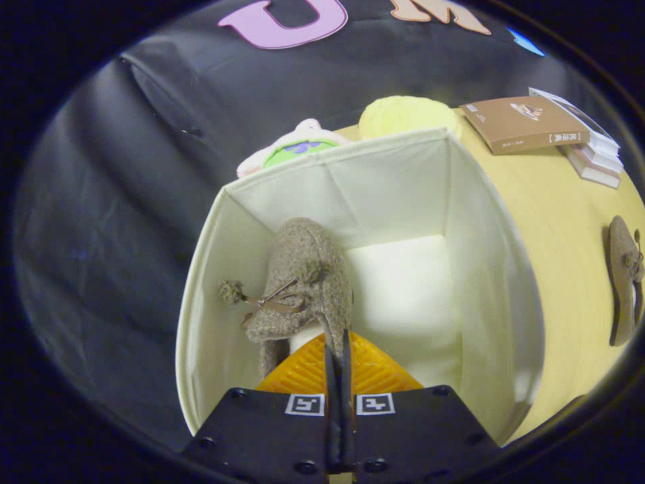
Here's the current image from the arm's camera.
Is the spot at (466, 170) or is the spot at (297, 203) the farther one from the camera? Answer in JSON.
Answer: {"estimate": "spot at (297, 203)"}
Is the spot at (432, 119) or is the spot at (252, 124) the farther one from the camera? Answer in JSON.
Answer: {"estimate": "spot at (252, 124)"}
Is the spot at (345, 202) or is the spot at (189, 364) the farther one from the camera? Answer in JSON.
Answer: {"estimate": "spot at (345, 202)"}
